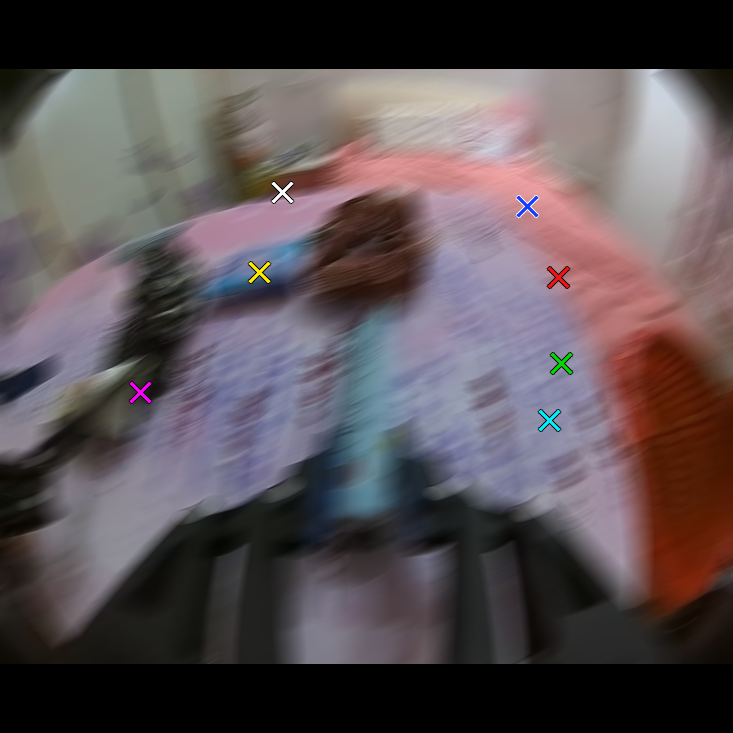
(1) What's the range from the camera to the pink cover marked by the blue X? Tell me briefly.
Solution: 89.2 cm.
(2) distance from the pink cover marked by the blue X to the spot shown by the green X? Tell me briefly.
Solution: Straight line: 114.2 cm.
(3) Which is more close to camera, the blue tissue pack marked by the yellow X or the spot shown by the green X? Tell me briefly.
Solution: The spot shown by the green X.
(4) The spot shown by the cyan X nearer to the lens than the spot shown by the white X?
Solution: Yes.
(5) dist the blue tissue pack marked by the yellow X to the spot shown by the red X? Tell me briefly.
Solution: It comes to 72.6 cm.
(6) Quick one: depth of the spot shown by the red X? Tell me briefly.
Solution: About 58.9 cm from the camera.
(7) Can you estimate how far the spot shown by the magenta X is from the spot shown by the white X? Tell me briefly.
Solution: Estimated: 189.1 cm.
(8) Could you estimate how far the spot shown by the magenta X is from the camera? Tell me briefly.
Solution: About 13.8 cm.
